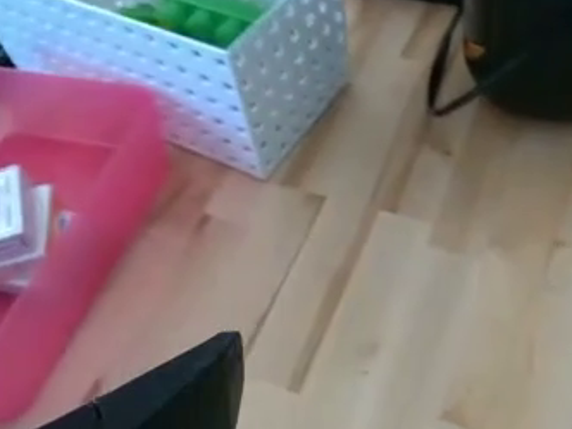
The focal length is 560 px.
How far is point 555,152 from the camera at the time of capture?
43.7cm

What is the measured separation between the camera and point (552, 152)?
0.438 metres

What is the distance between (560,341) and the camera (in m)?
0.338

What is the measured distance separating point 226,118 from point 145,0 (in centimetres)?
26.1

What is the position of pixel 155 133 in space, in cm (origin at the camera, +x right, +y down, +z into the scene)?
(-9.8, -6.2, 45.8)

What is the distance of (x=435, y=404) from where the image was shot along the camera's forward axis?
0.330 m

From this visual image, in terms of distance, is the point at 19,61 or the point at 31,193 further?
the point at 19,61

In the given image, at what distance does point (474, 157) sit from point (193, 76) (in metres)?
0.226

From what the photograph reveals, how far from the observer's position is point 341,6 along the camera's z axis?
463 mm

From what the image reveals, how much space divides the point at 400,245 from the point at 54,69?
339 mm

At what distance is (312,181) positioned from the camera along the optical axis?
0.458 metres

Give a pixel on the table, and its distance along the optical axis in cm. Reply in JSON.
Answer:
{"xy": [509, 285], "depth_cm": 37.0}

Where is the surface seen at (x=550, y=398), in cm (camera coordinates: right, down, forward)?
(16.3, 11.4, 31.7)

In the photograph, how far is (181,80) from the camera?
0.424m

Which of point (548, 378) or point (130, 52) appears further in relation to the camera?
point (130, 52)

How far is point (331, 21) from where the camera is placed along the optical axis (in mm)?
459

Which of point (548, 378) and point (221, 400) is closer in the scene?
point (221, 400)

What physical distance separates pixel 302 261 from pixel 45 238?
6.98 inches
